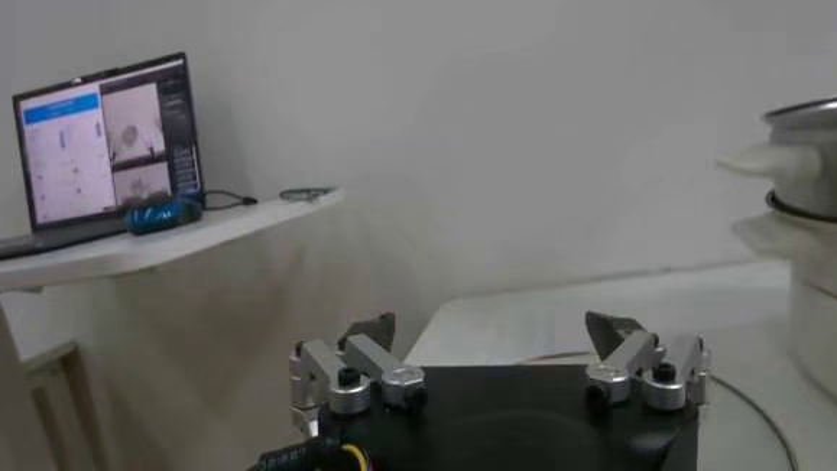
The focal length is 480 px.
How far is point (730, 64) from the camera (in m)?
0.639
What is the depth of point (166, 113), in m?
0.755
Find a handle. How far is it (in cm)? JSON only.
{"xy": [775, 161], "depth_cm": 33.0}
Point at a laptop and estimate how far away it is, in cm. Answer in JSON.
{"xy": [104, 124], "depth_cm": 78.0}
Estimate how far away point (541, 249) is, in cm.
74.1
